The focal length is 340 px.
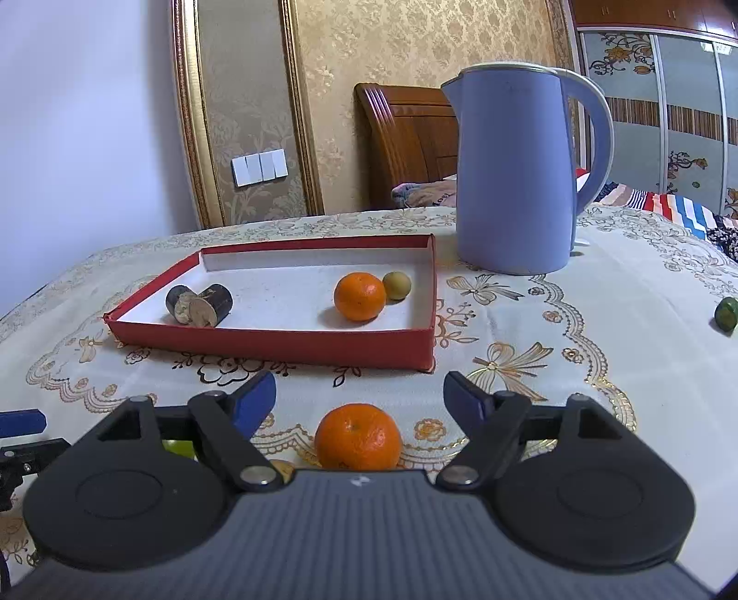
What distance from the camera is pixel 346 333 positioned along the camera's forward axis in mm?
229

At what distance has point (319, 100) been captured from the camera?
1093 mm

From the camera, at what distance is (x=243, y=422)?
0.327ft

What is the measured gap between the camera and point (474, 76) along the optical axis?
30.4 cm

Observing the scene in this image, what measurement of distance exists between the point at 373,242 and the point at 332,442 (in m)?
0.279

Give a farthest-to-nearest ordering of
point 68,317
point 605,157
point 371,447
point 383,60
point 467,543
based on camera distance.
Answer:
point 383,60, point 68,317, point 605,157, point 371,447, point 467,543

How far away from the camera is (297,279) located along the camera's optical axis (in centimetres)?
40.1

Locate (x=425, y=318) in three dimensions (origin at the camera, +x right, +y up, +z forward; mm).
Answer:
(57, -22, 291)

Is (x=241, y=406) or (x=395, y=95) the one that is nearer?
(x=241, y=406)

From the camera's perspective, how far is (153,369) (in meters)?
0.267

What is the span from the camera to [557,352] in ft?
0.745

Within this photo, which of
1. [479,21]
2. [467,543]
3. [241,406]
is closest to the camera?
[467,543]

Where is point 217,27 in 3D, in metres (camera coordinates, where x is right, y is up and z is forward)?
(-0.443, 0.823, 0.768)

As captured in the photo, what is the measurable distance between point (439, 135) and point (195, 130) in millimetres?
974

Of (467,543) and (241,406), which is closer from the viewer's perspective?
(467,543)

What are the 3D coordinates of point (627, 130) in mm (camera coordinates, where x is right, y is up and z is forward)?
(2597, 1565, 2289)

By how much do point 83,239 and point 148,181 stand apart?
0.283m

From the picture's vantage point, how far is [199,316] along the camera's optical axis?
316mm

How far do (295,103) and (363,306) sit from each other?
977 millimetres

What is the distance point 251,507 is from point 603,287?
38.2cm

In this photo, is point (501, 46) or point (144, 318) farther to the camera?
point (501, 46)

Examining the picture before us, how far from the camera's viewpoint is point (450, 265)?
0.393 m
